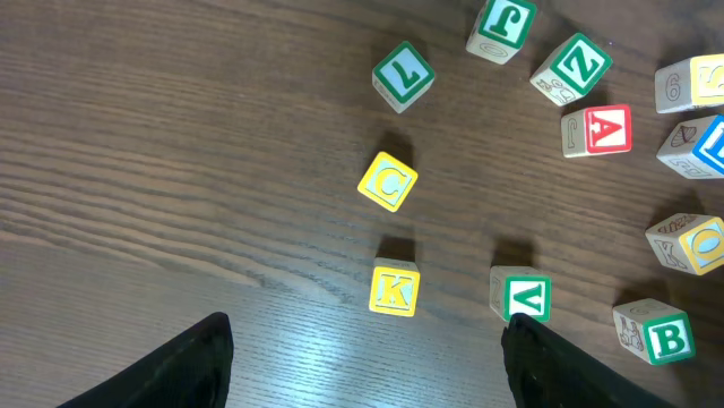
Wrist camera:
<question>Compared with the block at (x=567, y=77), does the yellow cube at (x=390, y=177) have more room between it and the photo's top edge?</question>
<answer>yes</answer>
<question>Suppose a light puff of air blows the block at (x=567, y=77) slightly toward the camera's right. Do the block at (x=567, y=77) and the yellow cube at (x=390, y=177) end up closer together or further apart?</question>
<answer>further apart</answer>
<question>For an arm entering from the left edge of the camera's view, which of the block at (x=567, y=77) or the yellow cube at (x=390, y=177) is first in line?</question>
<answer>the yellow cube</answer>
